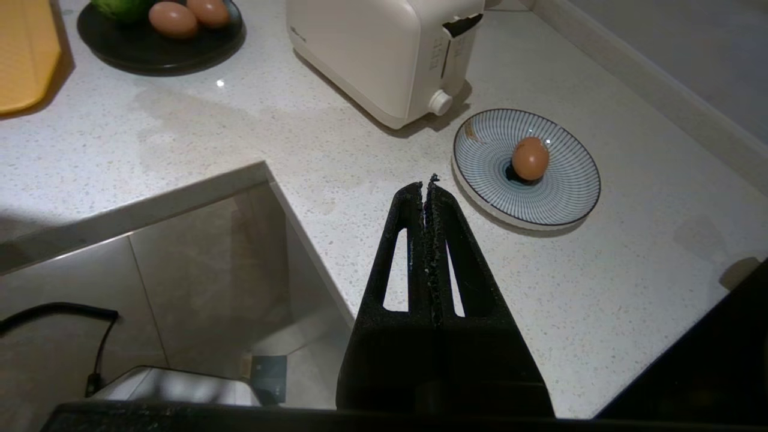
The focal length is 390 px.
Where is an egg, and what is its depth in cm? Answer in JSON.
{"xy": [531, 158], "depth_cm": 44.6}
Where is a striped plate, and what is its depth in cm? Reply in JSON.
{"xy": [558, 198], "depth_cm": 46.4}
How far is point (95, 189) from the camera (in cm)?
39.0
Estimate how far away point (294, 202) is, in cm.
42.0
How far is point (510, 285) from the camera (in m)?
0.40
